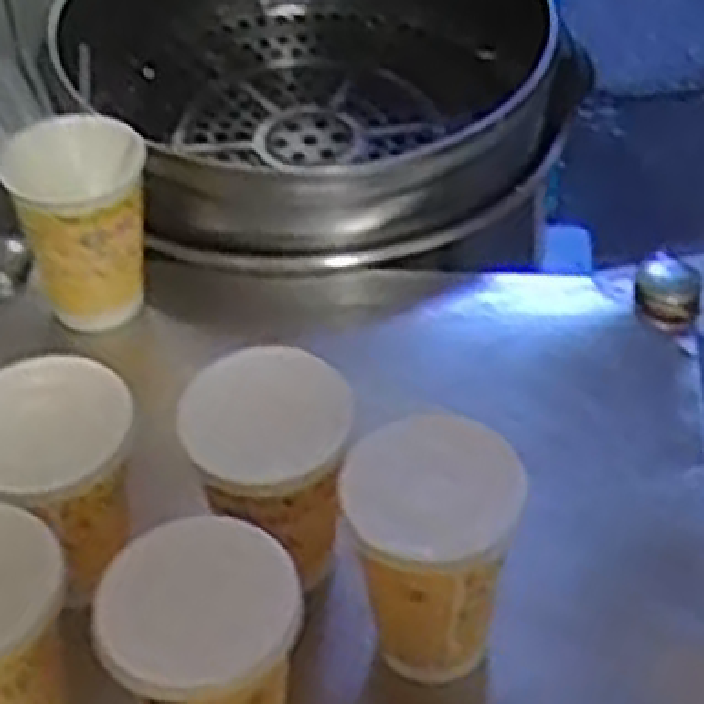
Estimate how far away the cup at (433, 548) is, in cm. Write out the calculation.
Opposite edges: (433, 412), (433, 684)
Real span ~ 11.8 cm
Span in the image = 684 - 412 = 272 px
Focal length ~ 1390 px
Distance = focal length * real span / span in the image = 1390 * 11.8 / 272 = 60.3 cm
